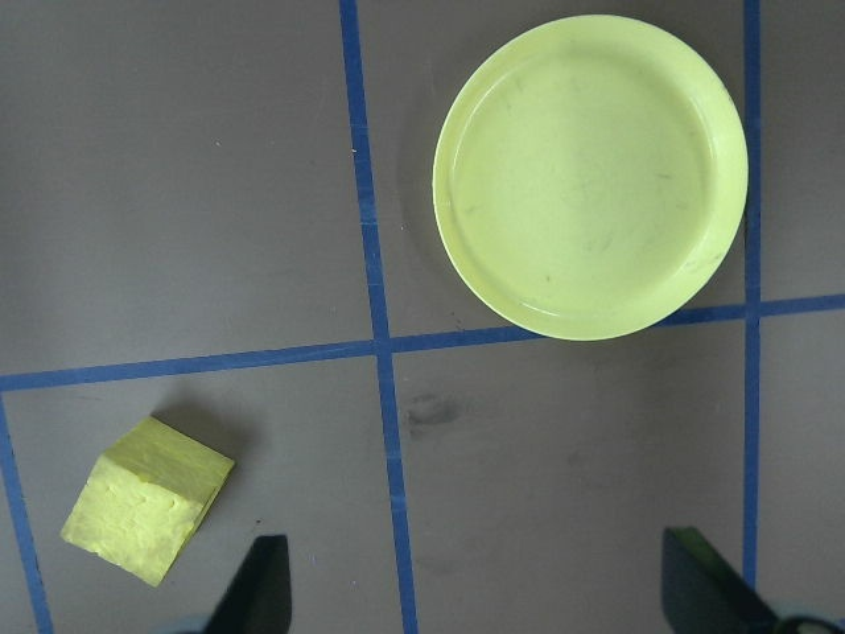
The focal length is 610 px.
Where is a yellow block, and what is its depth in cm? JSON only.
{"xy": [147, 499], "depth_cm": 33.1}
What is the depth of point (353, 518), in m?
0.403
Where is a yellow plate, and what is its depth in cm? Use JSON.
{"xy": [590, 176], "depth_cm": 36.7}
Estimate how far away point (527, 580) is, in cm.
41.7
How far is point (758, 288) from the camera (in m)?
0.387
